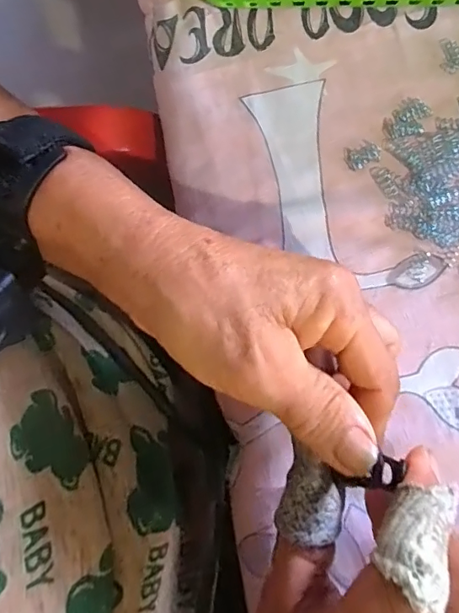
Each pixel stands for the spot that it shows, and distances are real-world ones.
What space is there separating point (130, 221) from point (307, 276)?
0.071 m

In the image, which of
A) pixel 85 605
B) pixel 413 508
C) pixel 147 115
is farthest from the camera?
pixel 147 115

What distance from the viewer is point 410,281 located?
245 millimetres

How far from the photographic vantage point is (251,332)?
17.6cm

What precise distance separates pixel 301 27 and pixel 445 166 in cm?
11.4

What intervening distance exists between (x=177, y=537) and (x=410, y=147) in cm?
22.1

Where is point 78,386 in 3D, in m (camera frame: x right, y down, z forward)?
(-0.068, 0.029, 0.258)

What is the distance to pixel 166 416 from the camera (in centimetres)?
28.9

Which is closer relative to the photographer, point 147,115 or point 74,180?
point 74,180

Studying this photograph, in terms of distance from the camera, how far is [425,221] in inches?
9.35

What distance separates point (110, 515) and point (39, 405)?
0.181 ft

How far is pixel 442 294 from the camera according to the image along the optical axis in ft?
0.800

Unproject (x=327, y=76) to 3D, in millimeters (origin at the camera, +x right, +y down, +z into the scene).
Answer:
(55, -130, 239)

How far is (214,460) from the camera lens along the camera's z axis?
33.6cm

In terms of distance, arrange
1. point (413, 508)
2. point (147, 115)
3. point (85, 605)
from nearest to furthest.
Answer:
point (413, 508) < point (85, 605) < point (147, 115)

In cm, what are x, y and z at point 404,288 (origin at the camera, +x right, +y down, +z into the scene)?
(9.1, -1.3, 24.5)

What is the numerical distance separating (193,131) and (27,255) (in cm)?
10.0

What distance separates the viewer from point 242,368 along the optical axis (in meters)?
0.177

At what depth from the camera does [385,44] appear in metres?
0.233

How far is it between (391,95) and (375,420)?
16.3 cm

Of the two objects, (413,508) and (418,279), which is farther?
(418,279)

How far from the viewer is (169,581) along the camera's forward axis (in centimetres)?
27.9
